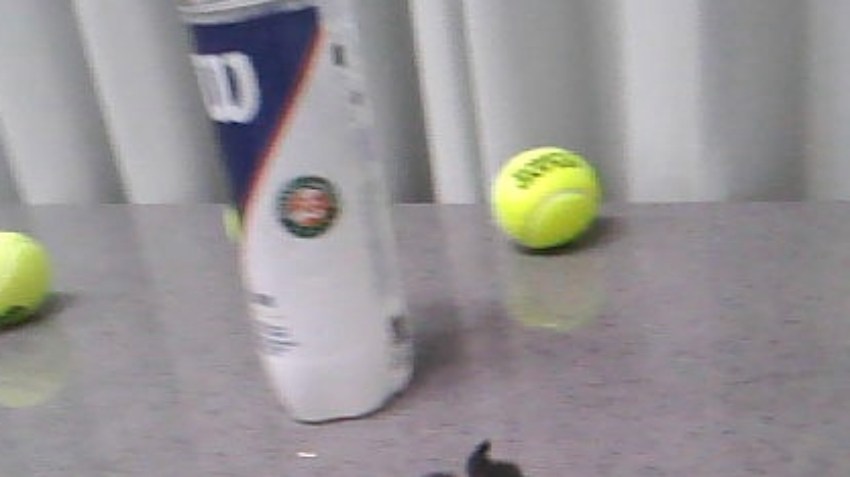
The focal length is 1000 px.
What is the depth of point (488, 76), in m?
0.731
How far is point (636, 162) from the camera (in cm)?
72.6
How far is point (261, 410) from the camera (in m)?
0.518
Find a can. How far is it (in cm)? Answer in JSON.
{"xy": [280, 76], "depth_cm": 41.2}
